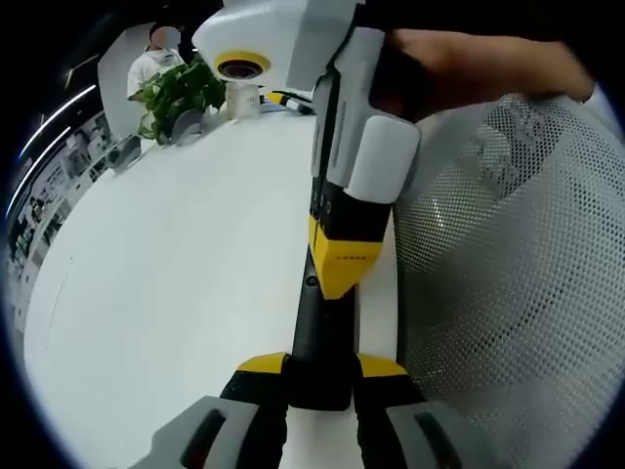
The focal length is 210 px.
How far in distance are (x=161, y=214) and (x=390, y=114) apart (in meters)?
0.296

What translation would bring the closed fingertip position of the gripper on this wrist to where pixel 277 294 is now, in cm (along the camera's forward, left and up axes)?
(2.7, 3.1, 1.5)

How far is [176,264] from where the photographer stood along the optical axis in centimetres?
16.9

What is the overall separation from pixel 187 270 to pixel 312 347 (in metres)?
0.137

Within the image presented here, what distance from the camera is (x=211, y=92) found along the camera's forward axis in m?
0.406

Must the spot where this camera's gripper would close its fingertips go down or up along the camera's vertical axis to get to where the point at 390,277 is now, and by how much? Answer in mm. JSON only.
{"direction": "up", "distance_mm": 27}

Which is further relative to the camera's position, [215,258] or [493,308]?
[215,258]

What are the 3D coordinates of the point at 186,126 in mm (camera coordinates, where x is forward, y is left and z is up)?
(371, 345, 307)

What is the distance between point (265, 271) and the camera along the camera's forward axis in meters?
0.164

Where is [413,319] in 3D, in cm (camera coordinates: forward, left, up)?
(13.9, -7.0, -5.5)

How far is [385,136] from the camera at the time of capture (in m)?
0.048

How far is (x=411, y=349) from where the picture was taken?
0.128 metres

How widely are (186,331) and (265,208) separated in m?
0.145

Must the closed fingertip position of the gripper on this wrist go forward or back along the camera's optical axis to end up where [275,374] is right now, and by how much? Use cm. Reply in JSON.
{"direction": "back", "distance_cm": 4.6}

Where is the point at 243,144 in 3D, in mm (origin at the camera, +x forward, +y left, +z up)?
(334, 148, 195)

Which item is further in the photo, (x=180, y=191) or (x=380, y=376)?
(x=180, y=191)

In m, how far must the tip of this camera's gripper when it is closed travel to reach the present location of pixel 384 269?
0.072

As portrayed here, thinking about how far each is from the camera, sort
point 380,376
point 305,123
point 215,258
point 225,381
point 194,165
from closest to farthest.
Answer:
1. point 380,376
2. point 225,381
3. point 215,258
4. point 194,165
5. point 305,123

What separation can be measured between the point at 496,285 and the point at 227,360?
0.606 ft

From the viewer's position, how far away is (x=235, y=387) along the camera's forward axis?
0.214 ft

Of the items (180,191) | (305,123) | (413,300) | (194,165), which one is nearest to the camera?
(413,300)

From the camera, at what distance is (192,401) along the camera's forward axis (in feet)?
0.309

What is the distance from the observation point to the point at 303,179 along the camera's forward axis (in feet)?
0.800

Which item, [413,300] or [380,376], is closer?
[380,376]

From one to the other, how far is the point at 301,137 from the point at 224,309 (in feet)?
1.042

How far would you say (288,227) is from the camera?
0.194m

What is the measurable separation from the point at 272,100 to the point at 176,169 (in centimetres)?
29.6
